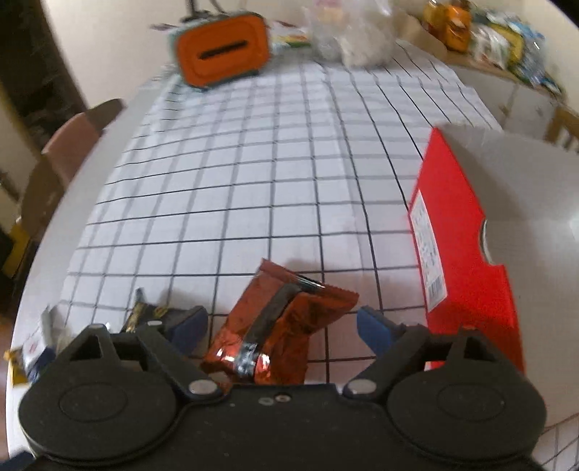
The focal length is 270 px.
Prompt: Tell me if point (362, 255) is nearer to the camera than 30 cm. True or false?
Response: True

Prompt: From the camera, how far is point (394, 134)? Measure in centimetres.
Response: ~32.9 cm

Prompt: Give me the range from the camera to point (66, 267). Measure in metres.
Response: ~0.269 m

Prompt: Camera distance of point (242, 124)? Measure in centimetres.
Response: ~37.4 cm

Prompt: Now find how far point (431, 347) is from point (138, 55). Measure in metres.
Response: ~1.111 m

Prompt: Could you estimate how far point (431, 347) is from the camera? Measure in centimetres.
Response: ~7.7 cm

